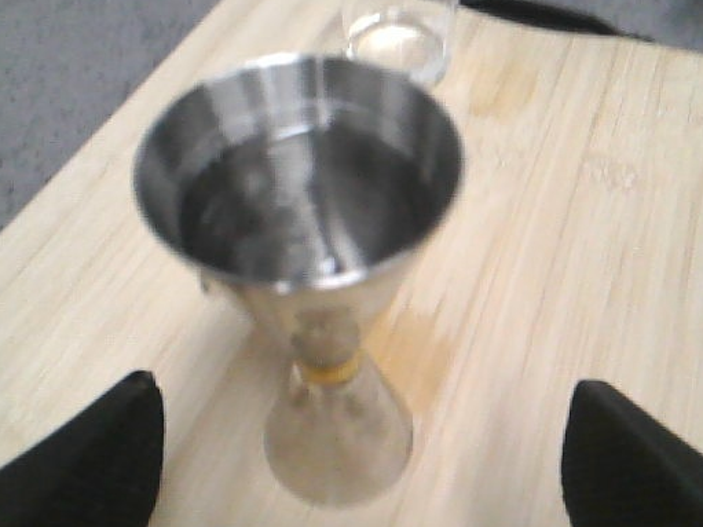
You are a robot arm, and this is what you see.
> Compare the point at (406, 504) with the point at (105, 174): which one is closer to the camera?
The point at (406, 504).
> Work out how far the point at (41, 219) is from the camera's viewpoint. Round it.
24 centimeters.
> Find the distance between the point at (107, 504) and the camera. Round it.
9 centimeters.
> Depth reading at the point at (208, 391)? Round it.
20 centimeters.
> Estimate depth: the point at (22, 197). Round it.
27 centimeters.
> What's the straight distance from the point at (105, 174) over to the point at (541, 130)? Round it.
17 centimeters.
> how far is the point at (208, 391) from the point at (22, 197) in real life
Round it.
13 centimeters.
> How much distance separates the camera from the point at (541, 130)? Round it.
26 centimeters.
